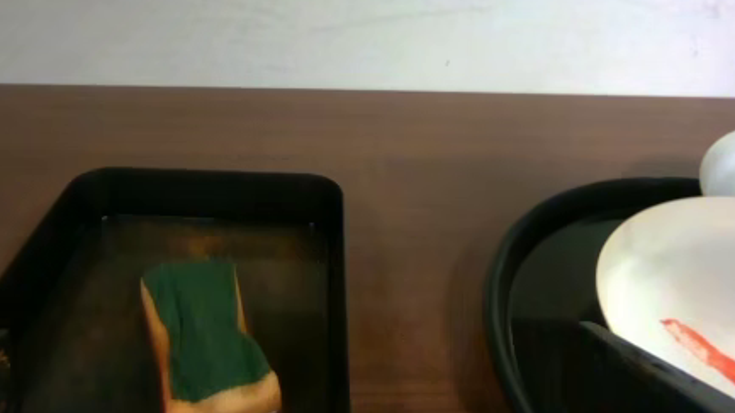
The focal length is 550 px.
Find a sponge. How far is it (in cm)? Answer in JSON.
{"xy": [218, 379], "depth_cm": 26.1}
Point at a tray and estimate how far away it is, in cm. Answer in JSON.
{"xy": [610, 408], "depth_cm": 8.0}
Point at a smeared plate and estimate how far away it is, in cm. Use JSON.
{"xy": [715, 264], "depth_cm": 34.7}
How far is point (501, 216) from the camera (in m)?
0.419
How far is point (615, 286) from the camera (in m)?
0.321
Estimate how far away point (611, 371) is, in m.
0.081
